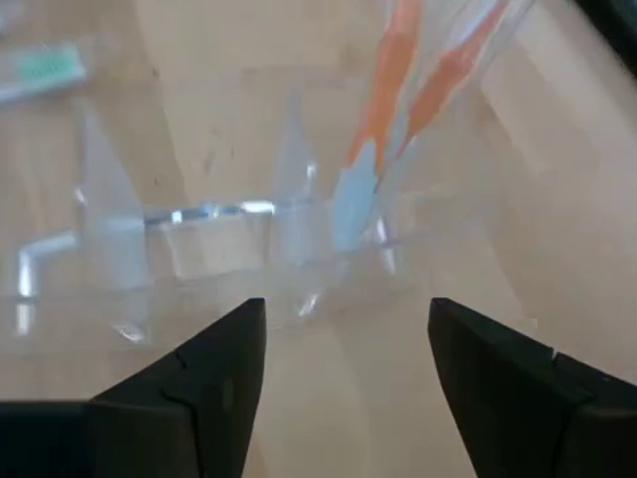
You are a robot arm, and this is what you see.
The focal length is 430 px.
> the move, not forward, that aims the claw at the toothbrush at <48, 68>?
Roughly 14.4 cm left and 6.2 cm up.
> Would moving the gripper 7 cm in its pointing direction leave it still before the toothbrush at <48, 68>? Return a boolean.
true
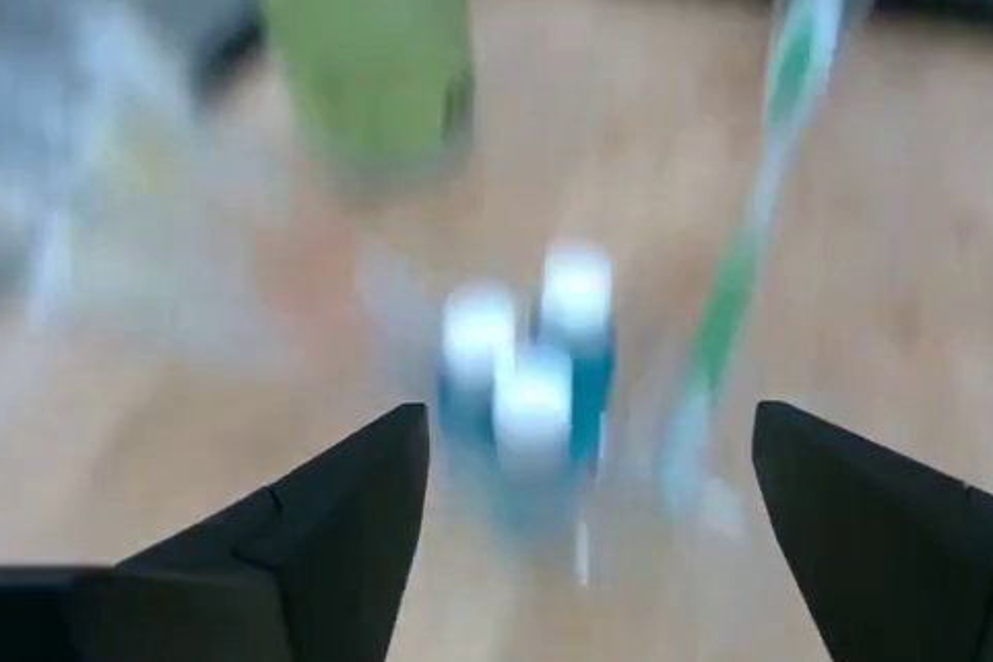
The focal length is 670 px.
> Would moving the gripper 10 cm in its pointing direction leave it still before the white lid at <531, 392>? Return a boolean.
false
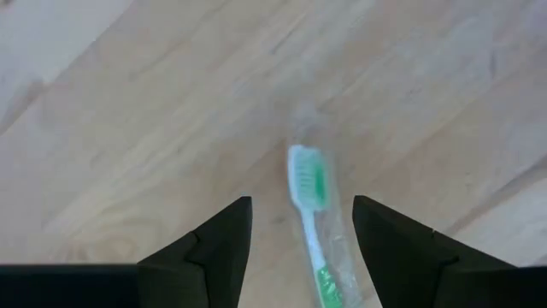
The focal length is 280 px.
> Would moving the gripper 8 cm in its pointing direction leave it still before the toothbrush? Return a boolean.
false
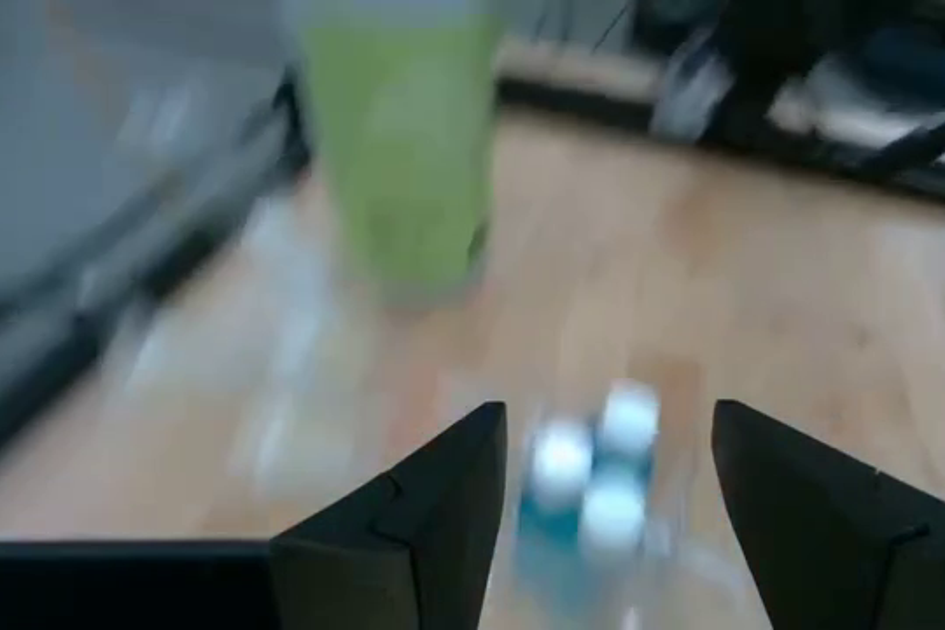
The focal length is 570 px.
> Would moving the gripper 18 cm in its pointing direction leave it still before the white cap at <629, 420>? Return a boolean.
false
